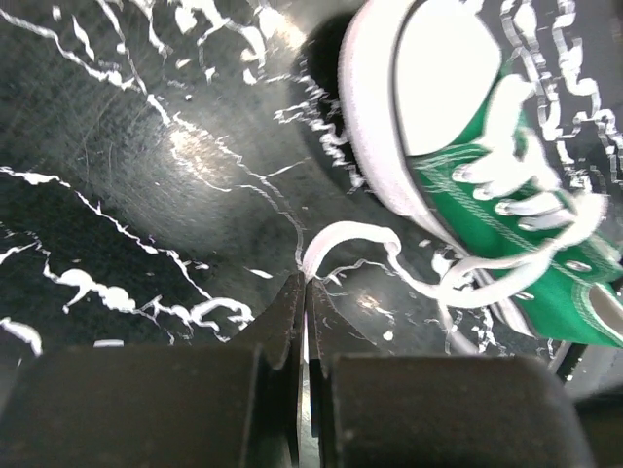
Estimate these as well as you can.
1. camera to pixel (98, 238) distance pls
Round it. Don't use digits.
fourteen centimetres
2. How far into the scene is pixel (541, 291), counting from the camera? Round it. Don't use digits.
twenty-one centimetres
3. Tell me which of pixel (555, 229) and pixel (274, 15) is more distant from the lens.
pixel (555, 229)
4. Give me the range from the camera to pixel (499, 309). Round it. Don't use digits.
twenty-six centimetres
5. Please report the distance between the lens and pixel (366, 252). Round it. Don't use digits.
twenty-one centimetres
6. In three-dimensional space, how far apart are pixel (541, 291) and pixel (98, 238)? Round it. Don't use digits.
twenty-two centimetres
